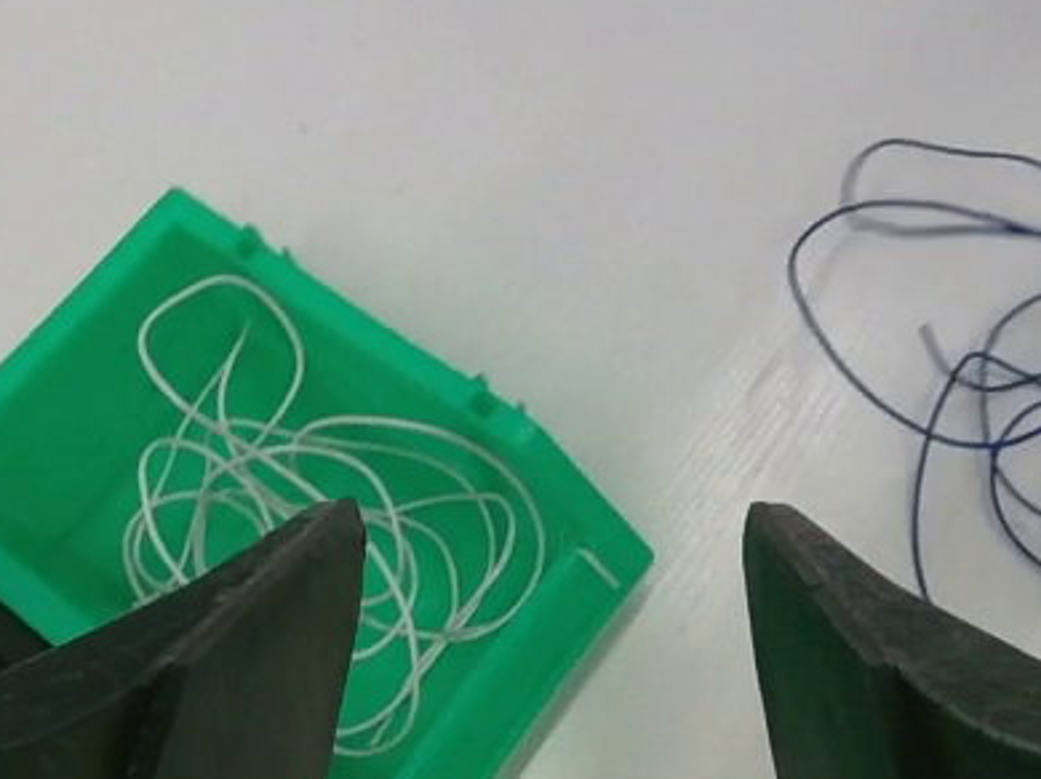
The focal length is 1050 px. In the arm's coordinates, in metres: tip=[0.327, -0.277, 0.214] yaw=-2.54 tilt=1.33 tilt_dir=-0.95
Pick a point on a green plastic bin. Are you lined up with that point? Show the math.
Green plastic bin: pixel (17, 484)
Where the gripper would land if lowered straight down: (617, 722)
Error right in the image: about -0.176 m
Error up in the image: about 0.062 m
Image right, in the arm's axes = (cos(yaw), sin(yaw)) = (cos(-2.54), sin(-2.54)) = (-0.824, -0.566)
Image up, in the arm's axes = (-sin(yaw), cos(yaw)) = (0.566, -0.824)
Move = error right * image right + error up * image up = -0.176 * (-0.824, -0.566) + 0.062 * (0.566, -0.824) = (0.180, 0.049) m
Target = tip + move = (0.327, -0.277) + (0.180, 0.049) = (0.507, -0.228) m
Length of the move = sqrt(0.180^2 + 0.049^2) = 0.187 m
Lined up (within 0.02 m)? 0.187 >= 0.02, so no
